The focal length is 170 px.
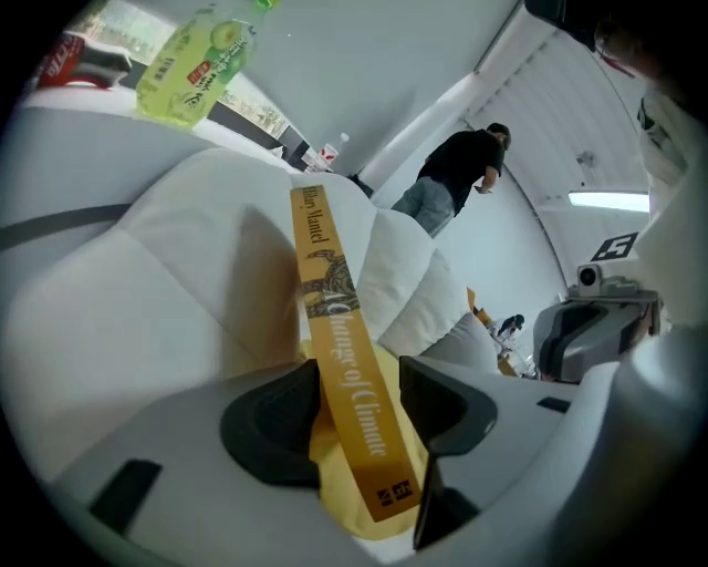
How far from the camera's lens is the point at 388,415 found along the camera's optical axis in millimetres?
67

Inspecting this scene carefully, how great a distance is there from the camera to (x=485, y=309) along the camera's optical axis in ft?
8.939

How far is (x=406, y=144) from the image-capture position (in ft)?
4.149

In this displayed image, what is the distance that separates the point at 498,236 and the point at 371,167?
2.486 metres

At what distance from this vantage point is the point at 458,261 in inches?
98.31

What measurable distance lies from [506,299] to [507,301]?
0.230 ft

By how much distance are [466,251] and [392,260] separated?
8.817ft

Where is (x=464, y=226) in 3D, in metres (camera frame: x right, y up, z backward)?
(1.702, 0.833, -2.307)

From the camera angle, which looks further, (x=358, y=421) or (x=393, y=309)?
(x=393, y=309)

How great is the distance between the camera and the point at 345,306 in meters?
0.094

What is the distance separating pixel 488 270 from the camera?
8.203 ft

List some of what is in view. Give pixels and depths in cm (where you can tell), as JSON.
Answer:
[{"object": "ceiling strip lamp", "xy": [610, 202]}, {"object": "book", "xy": [331, 331], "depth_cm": 8.6}]

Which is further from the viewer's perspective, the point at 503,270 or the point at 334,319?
the point at 503,270

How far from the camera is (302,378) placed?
0.066 metres

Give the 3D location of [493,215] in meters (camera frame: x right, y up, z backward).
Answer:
(2.279, 1.057, -2.203)

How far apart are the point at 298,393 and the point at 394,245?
392 millimetres

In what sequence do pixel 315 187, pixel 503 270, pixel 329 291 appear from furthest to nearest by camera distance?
1. pixel 503 270
2. pixel 315 187
3. pixel 329 291

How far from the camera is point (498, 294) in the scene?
2615 mm
